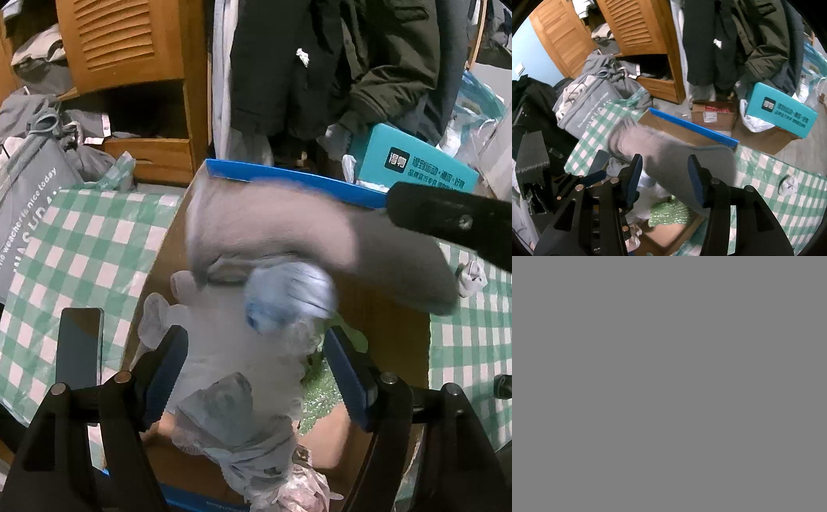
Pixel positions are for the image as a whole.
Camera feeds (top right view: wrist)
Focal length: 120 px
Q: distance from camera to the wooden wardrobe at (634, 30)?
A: about 499 mm
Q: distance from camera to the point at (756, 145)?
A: about 513 mm
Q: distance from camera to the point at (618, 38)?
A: about 598 mm
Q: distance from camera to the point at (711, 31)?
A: about 309 mm
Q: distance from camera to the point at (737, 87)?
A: about 470 mm
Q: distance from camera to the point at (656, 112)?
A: about 291 mm
